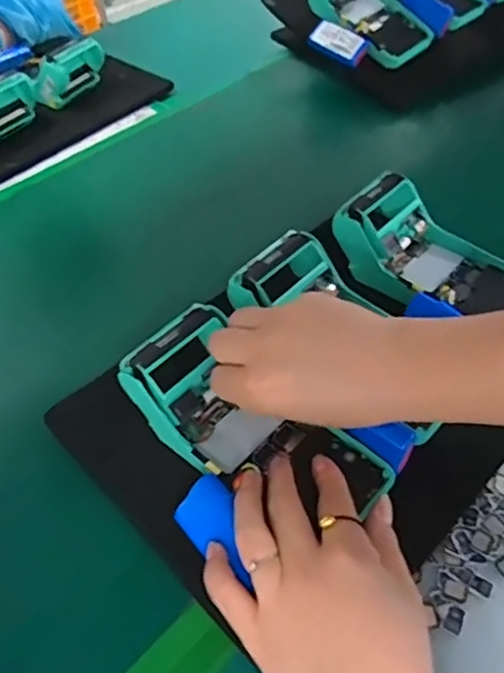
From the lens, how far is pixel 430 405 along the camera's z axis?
1.000 feet

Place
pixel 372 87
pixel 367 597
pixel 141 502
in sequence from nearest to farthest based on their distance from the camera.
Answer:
pixel 367 597 < pixel 141 502 < pixel 372 87

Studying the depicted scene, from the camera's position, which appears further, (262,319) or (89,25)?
(89,25)

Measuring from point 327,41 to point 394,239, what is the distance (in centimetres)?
37.1

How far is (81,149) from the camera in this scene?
0.70m

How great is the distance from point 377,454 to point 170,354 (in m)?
0.14

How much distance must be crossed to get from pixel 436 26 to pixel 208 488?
64.3 cm

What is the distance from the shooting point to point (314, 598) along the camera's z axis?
283 millimetres

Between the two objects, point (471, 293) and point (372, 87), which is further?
point (372, 87)

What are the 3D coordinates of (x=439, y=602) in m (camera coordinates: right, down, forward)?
(0.109, 0.153, 0.340)

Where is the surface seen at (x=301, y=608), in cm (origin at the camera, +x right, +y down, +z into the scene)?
(2.4, 12.9, 28.3)

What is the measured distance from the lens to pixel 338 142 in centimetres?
87.5

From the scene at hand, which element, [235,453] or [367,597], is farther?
[235,453]

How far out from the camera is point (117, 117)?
0.74 meters

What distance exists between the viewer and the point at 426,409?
0.30 metres

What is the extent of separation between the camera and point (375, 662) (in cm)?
26.9

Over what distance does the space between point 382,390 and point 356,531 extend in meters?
0.07

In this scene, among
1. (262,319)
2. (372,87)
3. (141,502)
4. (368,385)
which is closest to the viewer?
(368,385)

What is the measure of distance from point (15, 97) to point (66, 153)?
0.09 metres

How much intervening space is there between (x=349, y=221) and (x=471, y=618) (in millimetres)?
281

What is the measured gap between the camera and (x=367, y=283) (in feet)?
1.58

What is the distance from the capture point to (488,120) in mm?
772

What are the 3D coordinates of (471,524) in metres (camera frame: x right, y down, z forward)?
(0.137, 0.118, 0.369)
